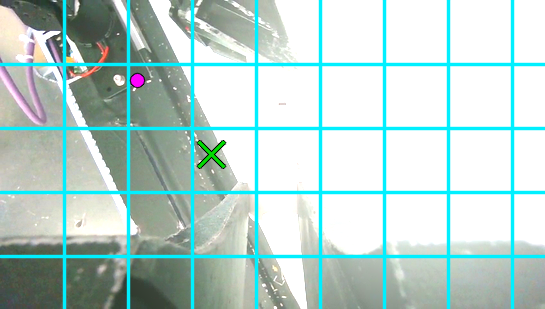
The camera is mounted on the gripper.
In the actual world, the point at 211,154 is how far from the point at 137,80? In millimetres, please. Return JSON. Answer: {"estimate_mm": 138}
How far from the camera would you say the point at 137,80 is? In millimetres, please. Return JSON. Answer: {"estimate_mm": 364}
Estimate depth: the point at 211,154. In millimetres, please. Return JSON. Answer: {"estimate_mm": 369}
